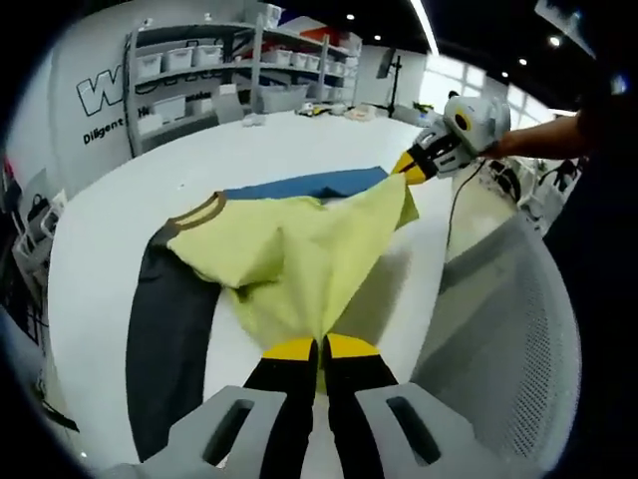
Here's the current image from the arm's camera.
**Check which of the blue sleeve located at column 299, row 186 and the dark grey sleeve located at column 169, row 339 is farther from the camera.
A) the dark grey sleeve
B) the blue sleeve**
B

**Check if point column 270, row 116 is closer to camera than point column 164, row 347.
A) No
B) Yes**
A

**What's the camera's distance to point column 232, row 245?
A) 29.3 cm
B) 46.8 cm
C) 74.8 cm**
A

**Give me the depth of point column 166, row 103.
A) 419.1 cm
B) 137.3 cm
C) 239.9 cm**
B

